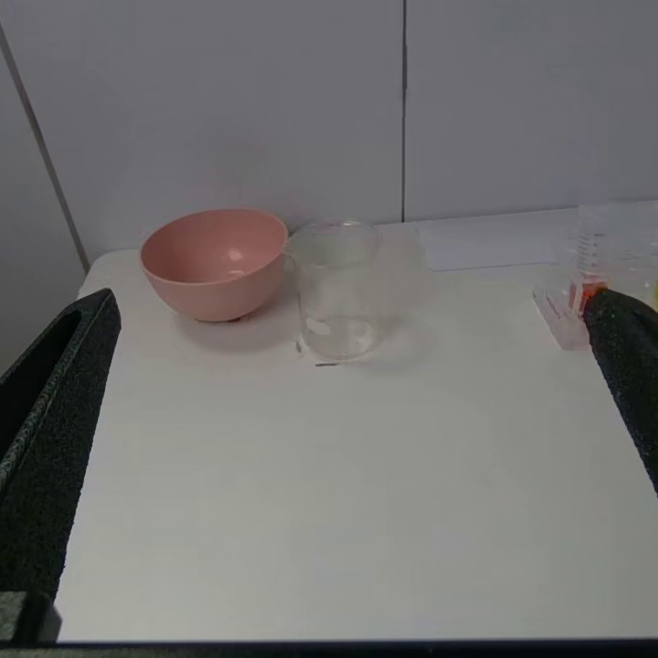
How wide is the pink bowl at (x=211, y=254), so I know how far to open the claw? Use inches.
5.4
